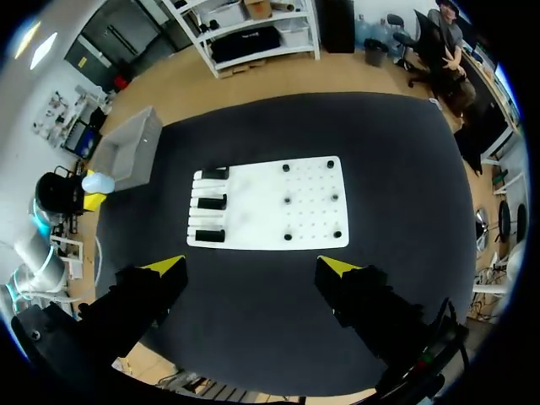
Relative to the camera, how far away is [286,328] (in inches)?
9.53

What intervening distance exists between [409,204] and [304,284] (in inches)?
9.35

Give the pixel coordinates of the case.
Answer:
[99, 182]

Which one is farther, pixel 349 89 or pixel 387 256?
pixel 349 89

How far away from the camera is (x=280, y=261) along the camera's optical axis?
28.1 cm

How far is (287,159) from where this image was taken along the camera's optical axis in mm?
324

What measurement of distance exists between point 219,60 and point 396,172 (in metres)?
1.948

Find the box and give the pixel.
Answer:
[130, 147]

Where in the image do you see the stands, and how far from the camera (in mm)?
(209,202), 318 mm

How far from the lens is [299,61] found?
1.373 meters

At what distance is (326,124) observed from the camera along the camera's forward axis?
0.327 metres

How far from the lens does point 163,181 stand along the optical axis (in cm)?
40.8

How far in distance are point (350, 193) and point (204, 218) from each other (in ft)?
0.897

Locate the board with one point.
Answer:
[261, 210]

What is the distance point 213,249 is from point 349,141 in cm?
33.2

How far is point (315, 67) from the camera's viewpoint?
1.299 m

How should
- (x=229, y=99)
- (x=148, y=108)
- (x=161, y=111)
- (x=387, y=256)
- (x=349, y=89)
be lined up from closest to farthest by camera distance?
(x=387, y=256) → (x=148, y=108) → (x=349, y=89) → (x=229, y=99) → (x=161, y=111)

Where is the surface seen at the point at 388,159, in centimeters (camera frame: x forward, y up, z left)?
(27.1, 7.3, -24.9)

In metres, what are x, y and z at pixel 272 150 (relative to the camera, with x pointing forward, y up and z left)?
(0.343, 0.091, -0.027)

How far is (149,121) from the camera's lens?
415 millimetres

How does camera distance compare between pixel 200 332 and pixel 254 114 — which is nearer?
pixel 200 332
